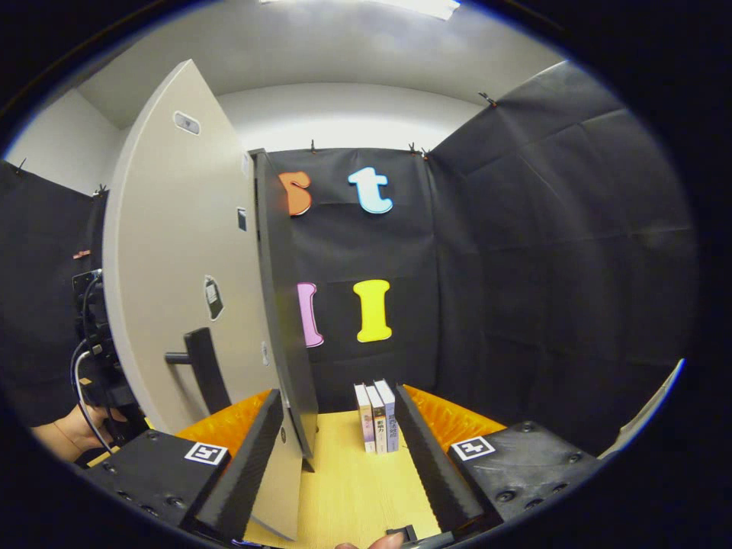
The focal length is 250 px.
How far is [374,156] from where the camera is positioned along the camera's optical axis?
1.148 metres

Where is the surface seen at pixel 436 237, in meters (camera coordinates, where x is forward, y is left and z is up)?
(1.156, -0.350, 0.205)

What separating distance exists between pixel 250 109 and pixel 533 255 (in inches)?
62.75

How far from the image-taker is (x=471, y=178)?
34.73 inches

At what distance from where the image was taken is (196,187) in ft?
0.670

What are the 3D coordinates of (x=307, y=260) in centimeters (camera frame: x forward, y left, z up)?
(101.3, 24.6, 6.9)

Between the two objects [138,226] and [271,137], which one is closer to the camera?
[138,226]

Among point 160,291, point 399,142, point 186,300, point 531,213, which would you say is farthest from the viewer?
point 399,142

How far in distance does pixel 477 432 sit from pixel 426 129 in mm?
1652

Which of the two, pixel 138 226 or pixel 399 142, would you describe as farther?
pixel 399 142

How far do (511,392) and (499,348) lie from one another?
19.9cm

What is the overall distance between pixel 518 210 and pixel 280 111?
1318 millimetres

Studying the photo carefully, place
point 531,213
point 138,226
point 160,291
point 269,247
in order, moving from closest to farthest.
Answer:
point 138,226 < point 160,291 < point 269,247 < point 531,213

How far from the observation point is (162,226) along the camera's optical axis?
0.479 feet

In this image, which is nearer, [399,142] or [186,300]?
[186,300]

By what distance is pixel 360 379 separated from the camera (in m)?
1.028

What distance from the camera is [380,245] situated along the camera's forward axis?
1.099 meters

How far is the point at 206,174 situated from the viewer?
22.6cm

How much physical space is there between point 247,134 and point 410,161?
2.943ft

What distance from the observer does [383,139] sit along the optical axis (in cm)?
118.2

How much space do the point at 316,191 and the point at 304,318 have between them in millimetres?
645

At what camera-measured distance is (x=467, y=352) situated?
935 mm

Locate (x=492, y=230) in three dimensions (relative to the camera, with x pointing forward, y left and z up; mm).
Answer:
(815, -479, 185)
